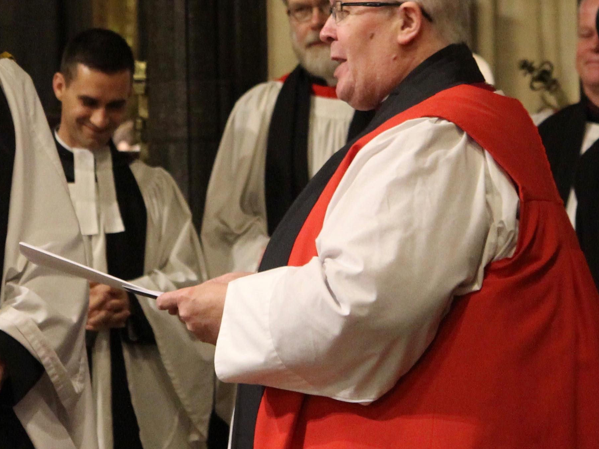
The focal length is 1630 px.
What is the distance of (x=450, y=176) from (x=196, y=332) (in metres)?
0.53

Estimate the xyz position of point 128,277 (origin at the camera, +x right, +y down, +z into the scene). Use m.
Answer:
(-0.46, 0.14, 4.39)

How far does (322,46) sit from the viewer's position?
14.5ft

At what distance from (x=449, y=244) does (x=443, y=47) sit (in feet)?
1.31

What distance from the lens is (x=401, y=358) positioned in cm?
250

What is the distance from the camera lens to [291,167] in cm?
460

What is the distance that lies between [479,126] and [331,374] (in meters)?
0.45

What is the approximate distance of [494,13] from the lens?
54.4 feet

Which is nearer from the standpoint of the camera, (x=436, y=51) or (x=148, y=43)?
(x=436, y=51)

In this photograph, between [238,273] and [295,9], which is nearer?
[238,273]

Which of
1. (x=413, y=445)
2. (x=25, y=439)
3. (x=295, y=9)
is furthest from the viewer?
(x=295, y=9)

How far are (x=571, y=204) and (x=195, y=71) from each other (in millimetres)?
2043

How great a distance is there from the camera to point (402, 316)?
8.03 ft

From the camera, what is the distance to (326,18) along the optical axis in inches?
170

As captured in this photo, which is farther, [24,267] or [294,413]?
[24,267]

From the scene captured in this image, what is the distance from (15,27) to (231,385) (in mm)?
4539

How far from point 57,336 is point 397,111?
0.92m

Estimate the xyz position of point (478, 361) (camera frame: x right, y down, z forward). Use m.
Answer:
(0.27, 0.21, 2.49)

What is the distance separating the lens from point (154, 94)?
6.01m

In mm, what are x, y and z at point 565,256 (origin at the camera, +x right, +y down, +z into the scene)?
(424, 51, 2604)

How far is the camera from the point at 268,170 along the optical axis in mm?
4638

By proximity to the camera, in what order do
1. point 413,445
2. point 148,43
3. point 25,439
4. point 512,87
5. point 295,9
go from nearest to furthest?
point 413,445 < point 25,439 < point 295,9 < point 148,43 < point 512,87

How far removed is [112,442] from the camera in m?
4.30
